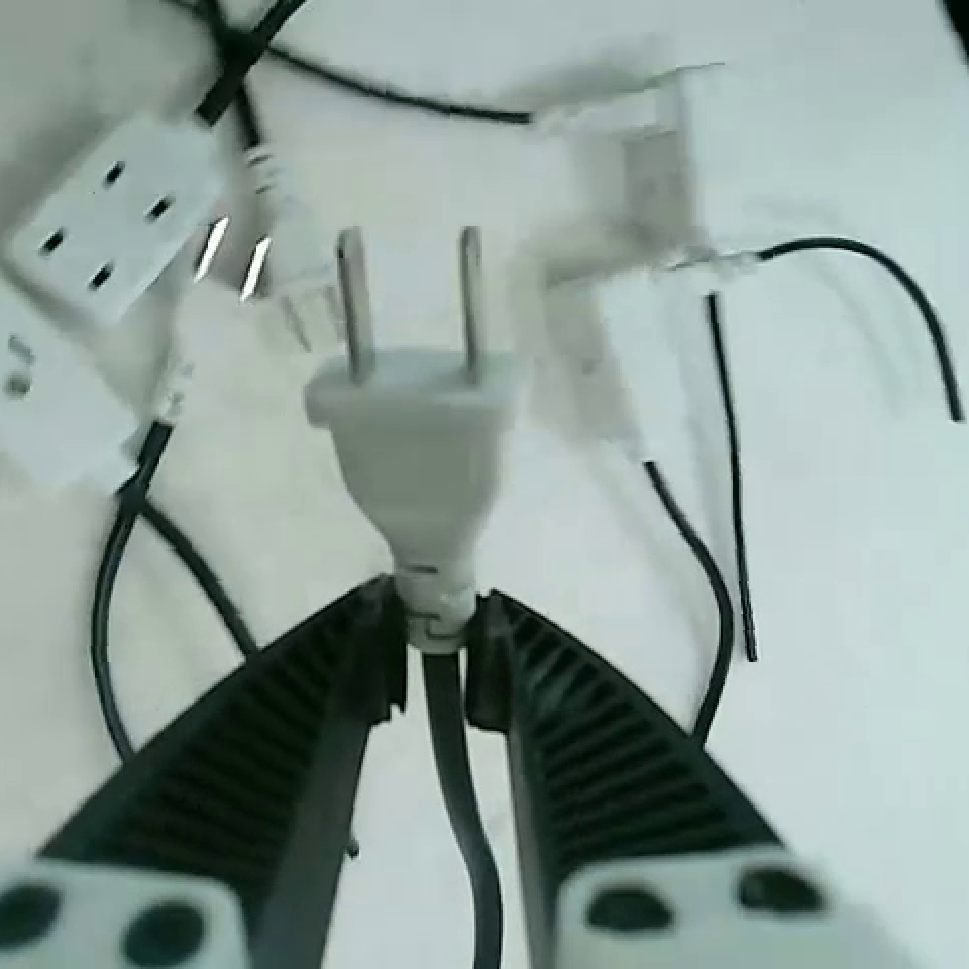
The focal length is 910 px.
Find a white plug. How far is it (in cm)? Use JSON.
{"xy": [101, 237], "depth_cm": 20.4}
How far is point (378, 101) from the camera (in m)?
0.25
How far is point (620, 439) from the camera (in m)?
0.28
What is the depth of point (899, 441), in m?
0.35
